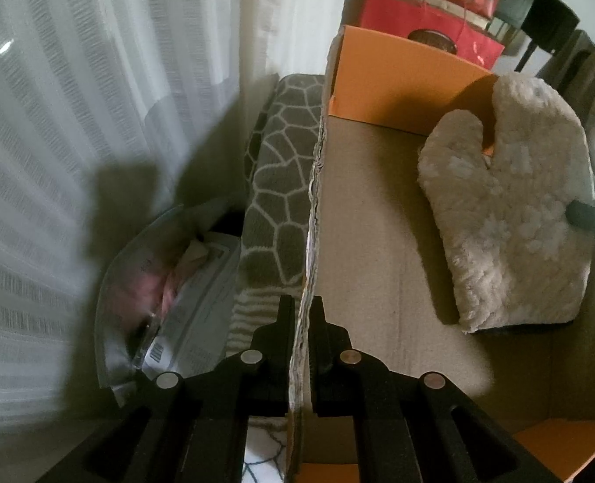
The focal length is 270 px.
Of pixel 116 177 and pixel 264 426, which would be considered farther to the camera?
pixel 116 177

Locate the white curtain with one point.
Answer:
[82, 84]

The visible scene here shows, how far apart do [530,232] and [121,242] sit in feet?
1.45

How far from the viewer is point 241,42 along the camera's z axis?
224 mm

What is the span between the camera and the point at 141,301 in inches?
15.61

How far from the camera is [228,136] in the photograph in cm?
34.4

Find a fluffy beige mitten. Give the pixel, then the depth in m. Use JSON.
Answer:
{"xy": [508, 215], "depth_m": 0.156}

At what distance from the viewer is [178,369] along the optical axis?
0.38 m

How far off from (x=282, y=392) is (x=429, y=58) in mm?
238

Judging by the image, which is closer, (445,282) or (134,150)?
(445,282)

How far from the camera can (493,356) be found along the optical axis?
0.498 feet

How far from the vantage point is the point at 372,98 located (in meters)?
0.21

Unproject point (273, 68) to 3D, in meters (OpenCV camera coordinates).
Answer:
(-0.027, -0.194, 0.257)

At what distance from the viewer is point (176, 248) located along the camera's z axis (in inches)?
17.63

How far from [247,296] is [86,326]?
0.935ft

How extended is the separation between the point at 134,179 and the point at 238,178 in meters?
0.20

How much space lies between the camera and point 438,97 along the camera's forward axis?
191mm

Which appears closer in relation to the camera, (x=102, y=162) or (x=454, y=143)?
(x=454, y=143)

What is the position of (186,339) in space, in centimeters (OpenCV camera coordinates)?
(-18.6, 16.3, 40.2)

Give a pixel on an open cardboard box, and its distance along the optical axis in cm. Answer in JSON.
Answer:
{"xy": [368, 238], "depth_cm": 18.3}
